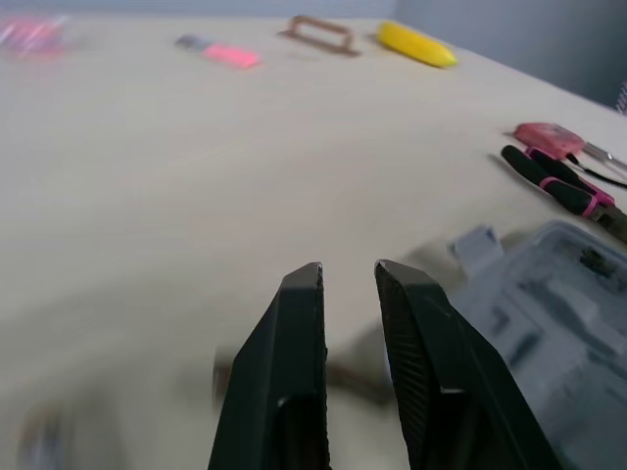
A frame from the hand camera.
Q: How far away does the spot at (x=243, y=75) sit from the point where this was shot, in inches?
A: ~16.9 inches
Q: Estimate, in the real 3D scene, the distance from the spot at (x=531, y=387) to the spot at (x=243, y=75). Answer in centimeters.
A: ~40.1 centimeters
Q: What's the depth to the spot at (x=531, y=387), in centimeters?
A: ~16.4 centimeters
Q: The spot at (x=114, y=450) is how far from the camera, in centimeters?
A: ~12.5 centimeters
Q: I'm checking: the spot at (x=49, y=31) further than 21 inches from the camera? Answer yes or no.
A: no
